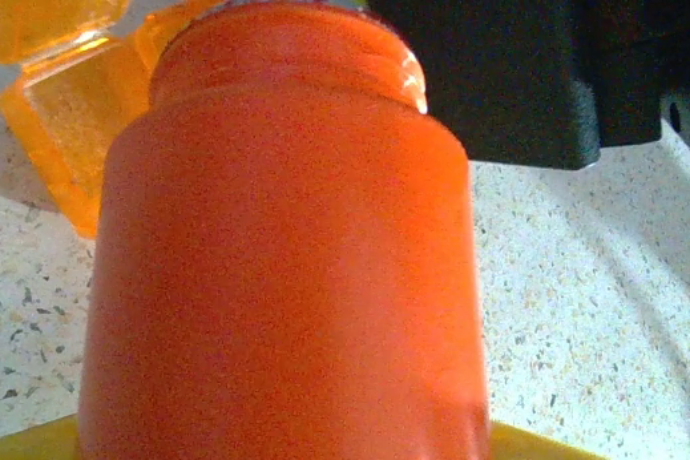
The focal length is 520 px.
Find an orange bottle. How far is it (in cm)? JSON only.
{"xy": [285, 400], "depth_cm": 4.8}
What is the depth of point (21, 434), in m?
0.073
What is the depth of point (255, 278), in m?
0.050
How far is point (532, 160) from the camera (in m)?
0.101
